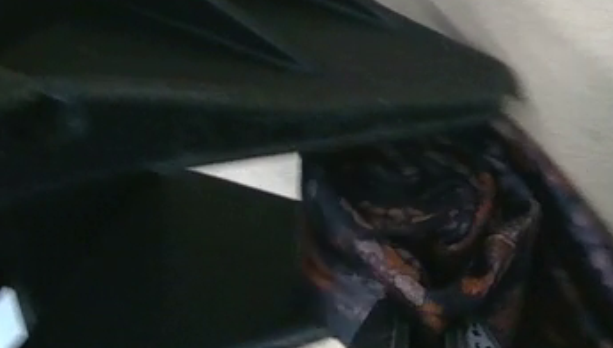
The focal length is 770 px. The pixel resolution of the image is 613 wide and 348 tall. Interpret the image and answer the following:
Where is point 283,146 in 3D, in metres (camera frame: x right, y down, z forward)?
(-0.003, -0.005, 0.128)

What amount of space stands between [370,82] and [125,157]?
0.042 meters

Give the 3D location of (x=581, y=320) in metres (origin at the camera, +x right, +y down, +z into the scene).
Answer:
(0.050, 0.027, 0.136)

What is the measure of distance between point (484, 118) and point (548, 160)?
15mm

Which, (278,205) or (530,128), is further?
(278,205)

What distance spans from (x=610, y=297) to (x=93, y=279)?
0.357 feet

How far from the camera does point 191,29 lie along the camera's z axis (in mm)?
138

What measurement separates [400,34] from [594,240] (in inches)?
2.06

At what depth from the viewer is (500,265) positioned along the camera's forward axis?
0.130m

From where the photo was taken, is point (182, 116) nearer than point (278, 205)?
Yes

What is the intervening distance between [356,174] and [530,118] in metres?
0.035

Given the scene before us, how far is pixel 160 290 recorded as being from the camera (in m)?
0.174

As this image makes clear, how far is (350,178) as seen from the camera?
14.4 cm

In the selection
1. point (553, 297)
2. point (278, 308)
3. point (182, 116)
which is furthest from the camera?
point (278, 308)

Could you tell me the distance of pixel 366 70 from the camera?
13.7 centimetres

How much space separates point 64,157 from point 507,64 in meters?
0.080

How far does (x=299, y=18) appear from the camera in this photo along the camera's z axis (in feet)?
0.476

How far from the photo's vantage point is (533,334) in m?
0.146

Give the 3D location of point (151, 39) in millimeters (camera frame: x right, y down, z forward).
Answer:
(-26, -23, 137)

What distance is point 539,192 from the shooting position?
0.142m

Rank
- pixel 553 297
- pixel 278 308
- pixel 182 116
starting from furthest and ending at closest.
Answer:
pixel 278 308
pixel 553 297
pixel 182 116

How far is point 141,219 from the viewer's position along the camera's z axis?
187mm

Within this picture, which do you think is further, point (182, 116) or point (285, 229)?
point (285, 229)
